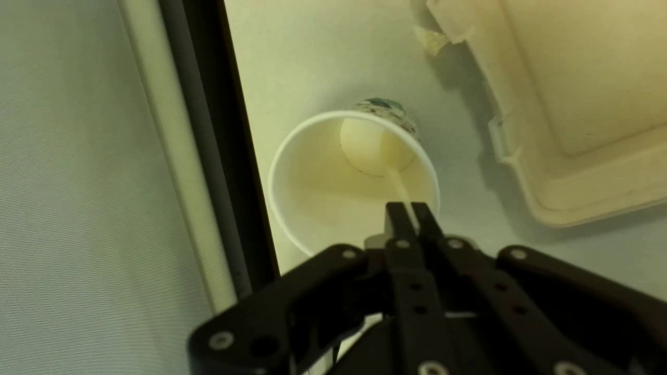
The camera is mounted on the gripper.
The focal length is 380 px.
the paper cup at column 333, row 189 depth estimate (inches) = 10.2
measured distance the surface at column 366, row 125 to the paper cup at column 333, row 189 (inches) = 2.4
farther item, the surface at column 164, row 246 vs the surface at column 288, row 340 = surface at column 164, row 246
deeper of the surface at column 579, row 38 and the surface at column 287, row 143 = surface at column 579, row 38
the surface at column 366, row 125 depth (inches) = 11.3
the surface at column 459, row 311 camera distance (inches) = 4.1
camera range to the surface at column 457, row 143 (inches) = 11.2
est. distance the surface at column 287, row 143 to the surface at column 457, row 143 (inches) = 5.8
